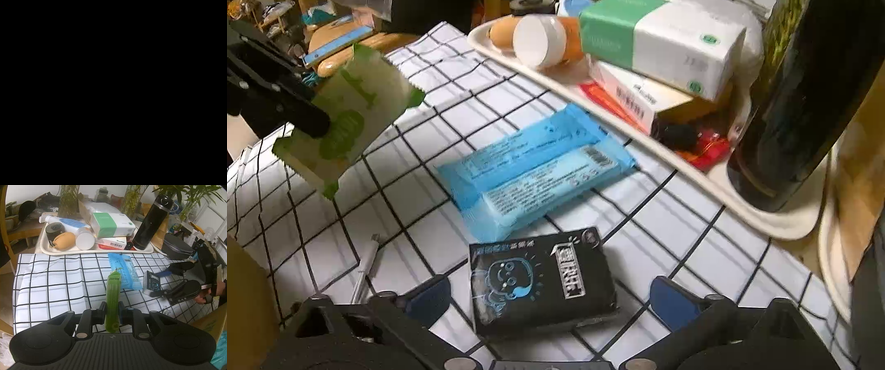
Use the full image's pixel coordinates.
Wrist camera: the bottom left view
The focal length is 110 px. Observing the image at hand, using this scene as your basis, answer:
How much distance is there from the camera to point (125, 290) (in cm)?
27.1

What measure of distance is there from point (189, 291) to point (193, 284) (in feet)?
0.082

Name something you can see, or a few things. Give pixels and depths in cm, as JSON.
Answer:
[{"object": "green pack", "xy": [113, 299], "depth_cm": 13.8}, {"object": "white bottle", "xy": [71, 225], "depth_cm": 29.3}, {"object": "black bottle", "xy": [151, 223], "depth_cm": 31.4}]

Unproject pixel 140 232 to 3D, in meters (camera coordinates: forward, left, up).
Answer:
(0.358, -0.105, 0.177)

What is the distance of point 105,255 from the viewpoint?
1.047 ft

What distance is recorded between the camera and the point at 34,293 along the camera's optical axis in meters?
0.185

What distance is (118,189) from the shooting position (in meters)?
0.654

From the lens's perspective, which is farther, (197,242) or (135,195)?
(197,242)

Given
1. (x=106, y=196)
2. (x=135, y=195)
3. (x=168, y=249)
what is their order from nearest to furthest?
(x=135, y=195), (x=168, y=249), (x=106, y=196)

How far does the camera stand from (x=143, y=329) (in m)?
0.066

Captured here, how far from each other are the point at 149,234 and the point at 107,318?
0.339 m

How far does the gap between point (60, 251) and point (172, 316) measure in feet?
1.250

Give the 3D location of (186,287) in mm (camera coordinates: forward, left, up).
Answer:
(202, -172, -19)

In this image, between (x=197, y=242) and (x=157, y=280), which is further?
(x=197, y=242)

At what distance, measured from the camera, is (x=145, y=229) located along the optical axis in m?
0.340

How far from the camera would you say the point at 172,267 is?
0.282m

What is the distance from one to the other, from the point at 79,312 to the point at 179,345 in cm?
19.2

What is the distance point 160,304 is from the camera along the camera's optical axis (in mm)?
278
